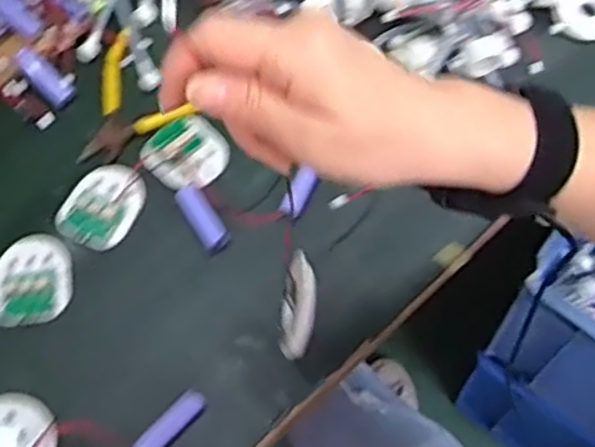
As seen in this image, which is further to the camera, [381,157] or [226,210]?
[226,210]

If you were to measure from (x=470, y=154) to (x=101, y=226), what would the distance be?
281mm

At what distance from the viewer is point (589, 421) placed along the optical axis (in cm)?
94.6

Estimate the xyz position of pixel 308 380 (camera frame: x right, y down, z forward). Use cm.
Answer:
(0.7, 9.8, 47.7)

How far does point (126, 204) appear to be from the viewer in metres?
0.53

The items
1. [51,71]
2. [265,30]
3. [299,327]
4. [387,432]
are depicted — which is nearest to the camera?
[265,30]

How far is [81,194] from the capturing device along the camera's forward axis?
530mm

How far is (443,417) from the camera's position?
1.20 metres

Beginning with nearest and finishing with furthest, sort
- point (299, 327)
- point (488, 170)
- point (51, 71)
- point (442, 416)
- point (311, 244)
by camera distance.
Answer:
point (488, 170), point (299, 327), point (311, 244), point (51, 71), point (442, 416)

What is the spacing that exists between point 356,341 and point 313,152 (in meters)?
0.21

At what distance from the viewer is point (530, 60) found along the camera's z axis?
22.62 inches

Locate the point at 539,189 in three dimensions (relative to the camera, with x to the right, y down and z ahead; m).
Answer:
(0.109, -0.015, 0.349)

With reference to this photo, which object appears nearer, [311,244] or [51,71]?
[311,244]

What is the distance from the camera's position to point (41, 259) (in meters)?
0.51

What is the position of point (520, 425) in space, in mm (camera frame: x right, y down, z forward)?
(317, 287, 1105)

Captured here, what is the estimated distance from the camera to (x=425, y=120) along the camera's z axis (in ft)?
1.06

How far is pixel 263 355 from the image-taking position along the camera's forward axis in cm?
48.1

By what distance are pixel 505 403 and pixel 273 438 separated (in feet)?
2.30

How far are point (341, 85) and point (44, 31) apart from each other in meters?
0.37

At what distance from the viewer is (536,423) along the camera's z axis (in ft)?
3.44

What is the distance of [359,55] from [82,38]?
35.1cm

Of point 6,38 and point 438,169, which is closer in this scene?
point 438,169

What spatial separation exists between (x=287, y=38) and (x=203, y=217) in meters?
0.25
